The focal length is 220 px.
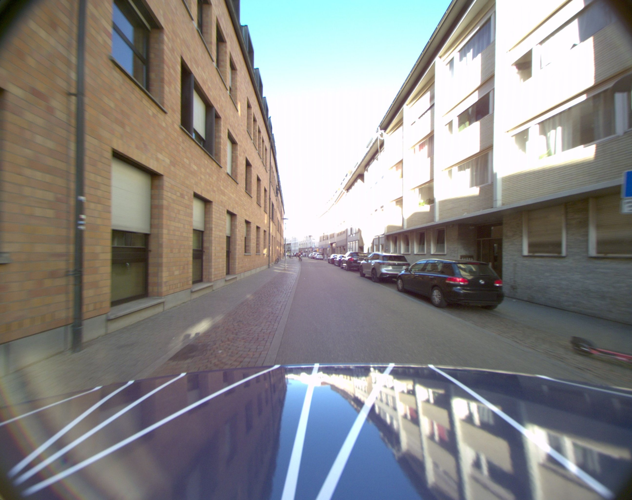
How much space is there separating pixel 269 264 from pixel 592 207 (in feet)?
64.4

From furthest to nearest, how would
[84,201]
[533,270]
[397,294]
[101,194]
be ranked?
[397,294] > [533,270] > [101,194] > [84,201]

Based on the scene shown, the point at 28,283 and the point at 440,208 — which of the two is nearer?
the point at 28,283

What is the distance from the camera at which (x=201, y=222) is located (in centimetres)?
847

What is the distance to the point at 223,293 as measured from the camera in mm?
9119

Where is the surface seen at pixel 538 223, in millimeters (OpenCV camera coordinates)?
(7156, -942, 7183)

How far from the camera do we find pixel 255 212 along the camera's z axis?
51.6 feet

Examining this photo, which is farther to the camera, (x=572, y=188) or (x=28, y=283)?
(x=572, y=188)

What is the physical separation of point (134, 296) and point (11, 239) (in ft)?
10.2

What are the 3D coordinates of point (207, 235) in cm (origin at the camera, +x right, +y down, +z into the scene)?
(-428, -67, 865)

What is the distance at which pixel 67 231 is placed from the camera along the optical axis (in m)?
3.49

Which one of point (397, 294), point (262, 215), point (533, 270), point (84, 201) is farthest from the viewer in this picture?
point (262, 215)

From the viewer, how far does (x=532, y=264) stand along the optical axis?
23.8 feet

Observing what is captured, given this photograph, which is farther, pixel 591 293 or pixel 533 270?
pixel 533 270

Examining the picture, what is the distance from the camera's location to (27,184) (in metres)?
3.01

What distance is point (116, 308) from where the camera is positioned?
4.74 meters

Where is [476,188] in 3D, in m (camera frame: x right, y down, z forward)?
(7.00, -2.80, 9.75)

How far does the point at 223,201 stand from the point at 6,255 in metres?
7.54

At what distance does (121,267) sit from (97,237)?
119 cm

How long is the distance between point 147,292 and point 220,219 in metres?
4.50

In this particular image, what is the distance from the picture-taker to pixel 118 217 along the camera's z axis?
15.5 feet

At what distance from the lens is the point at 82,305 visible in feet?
12.2

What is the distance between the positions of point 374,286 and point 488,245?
5392mm
